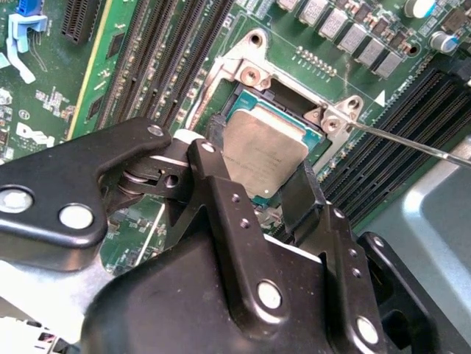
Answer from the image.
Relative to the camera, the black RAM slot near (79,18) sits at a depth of 11.3 centimetres.
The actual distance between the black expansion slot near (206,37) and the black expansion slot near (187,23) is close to 0.9 centimetres.
